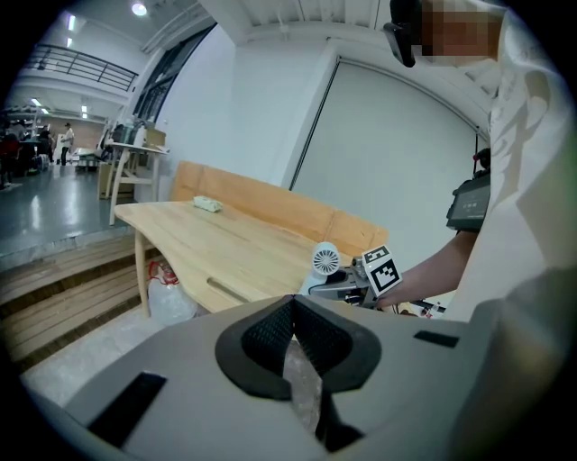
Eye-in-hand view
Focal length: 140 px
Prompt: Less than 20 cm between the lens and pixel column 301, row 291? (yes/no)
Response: no

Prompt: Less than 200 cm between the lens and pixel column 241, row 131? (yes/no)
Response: yes

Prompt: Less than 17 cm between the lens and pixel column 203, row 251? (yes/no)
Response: no

